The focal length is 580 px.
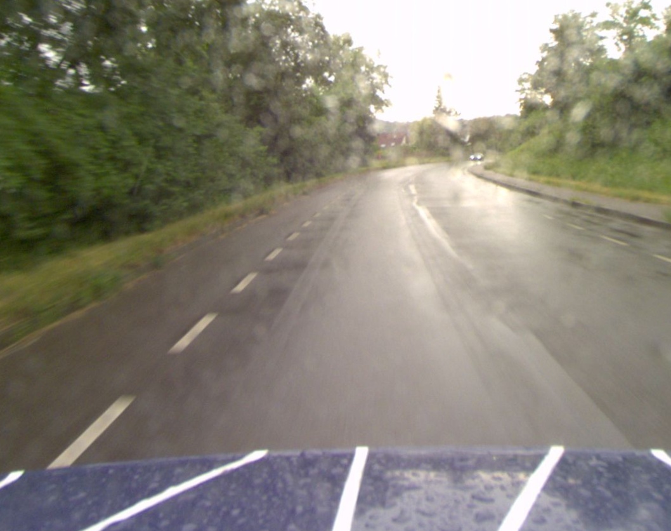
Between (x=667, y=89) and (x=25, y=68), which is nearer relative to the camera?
(x=25, y=68)

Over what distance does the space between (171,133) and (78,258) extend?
3030mm

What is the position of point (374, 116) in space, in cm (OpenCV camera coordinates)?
(391, -1477, 5551)

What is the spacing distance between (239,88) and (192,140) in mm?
13963

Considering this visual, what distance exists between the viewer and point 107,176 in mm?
8555

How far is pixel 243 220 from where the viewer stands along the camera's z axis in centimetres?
1368

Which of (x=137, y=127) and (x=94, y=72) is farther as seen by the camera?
(x=94, y=72)

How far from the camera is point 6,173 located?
6128mm

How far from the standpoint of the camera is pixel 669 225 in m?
10.3

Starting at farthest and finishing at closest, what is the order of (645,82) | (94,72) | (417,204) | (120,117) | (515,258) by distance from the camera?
(645,82) → (417,204) → (94,72) → (120,117) → (515,258)

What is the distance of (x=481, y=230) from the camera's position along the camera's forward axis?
1224 cm

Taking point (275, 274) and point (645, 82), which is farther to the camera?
point (645, 82)

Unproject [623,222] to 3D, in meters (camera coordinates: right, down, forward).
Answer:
(6.49, -0.97, 12.71)

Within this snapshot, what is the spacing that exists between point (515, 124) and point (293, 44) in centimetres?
5360

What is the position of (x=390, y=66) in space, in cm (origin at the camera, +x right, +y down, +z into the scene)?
(510, -1808, 5024)

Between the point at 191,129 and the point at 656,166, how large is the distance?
51.5ft

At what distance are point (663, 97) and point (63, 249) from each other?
23303mm

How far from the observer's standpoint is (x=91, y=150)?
8596 mm

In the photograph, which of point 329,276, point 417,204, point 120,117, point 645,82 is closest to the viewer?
point 329,276

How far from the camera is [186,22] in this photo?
11790 millimetres

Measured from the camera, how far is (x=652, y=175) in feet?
58.9

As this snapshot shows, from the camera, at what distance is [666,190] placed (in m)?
15.7

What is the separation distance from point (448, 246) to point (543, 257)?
171 cm
